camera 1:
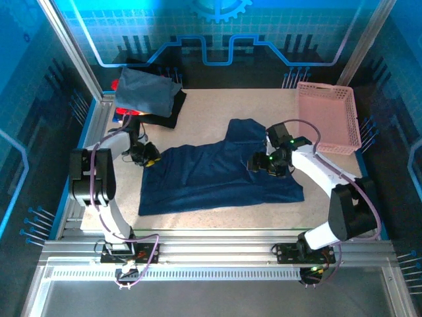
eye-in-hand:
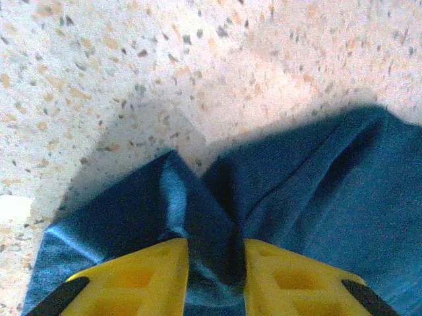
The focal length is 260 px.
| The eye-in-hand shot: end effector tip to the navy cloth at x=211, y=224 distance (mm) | 10 |
